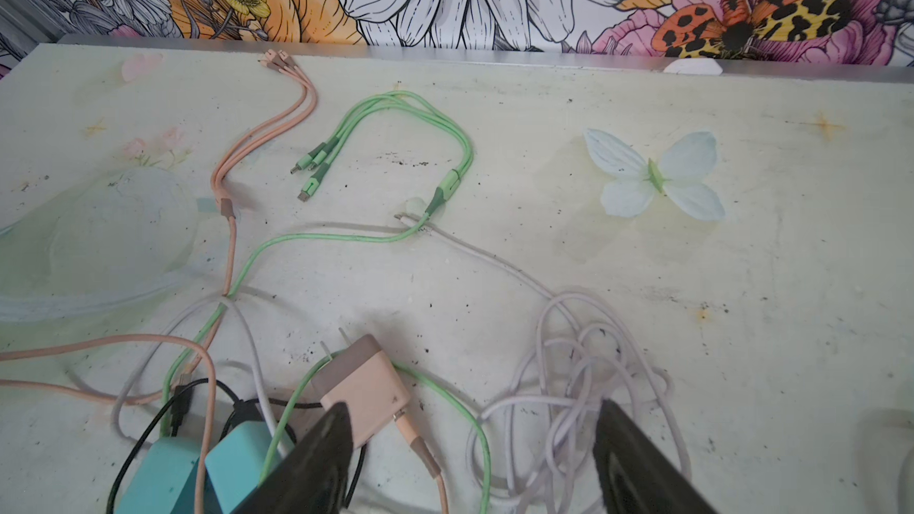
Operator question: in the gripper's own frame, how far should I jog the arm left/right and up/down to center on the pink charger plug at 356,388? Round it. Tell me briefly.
Shift 0.07 metres left and 0.08 metres down.

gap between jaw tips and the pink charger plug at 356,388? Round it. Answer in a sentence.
The gap between the jaw tips and the pink charger plug at 356,388 is about 0.13 metres.

